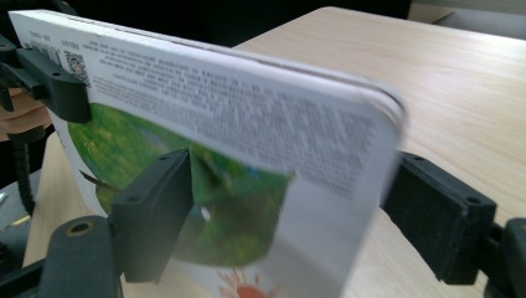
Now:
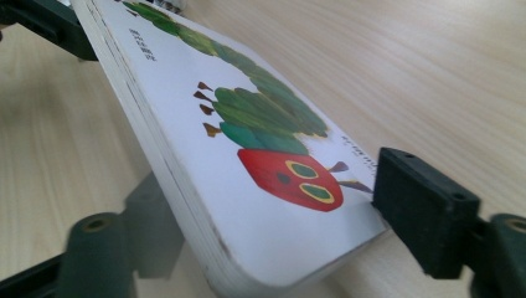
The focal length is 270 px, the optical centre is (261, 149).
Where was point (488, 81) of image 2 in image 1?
[504, 182]
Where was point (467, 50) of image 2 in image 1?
[481, 149]
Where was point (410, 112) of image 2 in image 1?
hidden
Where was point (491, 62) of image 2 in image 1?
[506, 162]
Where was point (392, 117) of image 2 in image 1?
hidden
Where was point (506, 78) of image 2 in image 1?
[523, 180]
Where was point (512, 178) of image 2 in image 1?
out of view
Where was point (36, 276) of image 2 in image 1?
on the gripper
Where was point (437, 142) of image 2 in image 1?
hidden
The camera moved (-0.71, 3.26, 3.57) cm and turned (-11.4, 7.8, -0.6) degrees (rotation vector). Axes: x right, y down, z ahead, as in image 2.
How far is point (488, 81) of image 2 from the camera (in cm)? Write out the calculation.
In image 1: (504, 182)
Lens distortion: small
Without the rotation = (504, 182) rotated by (11.4, -7.8, 0.6) degrees = (443, 129)
Disparity in y = 129 - 81 = 48 px
Pixels from centre = 129 - 149 = -20 px
Depth = (focal length · move down - pixels from centre · move ahead) / disparity = (270 · 3.26 - (-20) · 3.57) / 48 = (880.2 - (-71.4)) / 48 = 951.6 / 48 = 19.8 cm
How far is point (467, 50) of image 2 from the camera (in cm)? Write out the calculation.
In image 1: (481, 149)
Lens distortion: small
Without the rotation = (481, 149) rotated by (11.4, -7.8, 0.6) degrees = (429, 99)
Disparity in y = 99 - 50 = 49 px
Pixels from centre = 99 - 149 = -50 px
Depth = (focal length · move down - pixels from centre · move ahead) / disparity = (270 · 3.26 - (-50) · 3.57) / 49 = (880.2 - (-178.5)) / 49 = 1058.7 / 49 = 21.6 cm
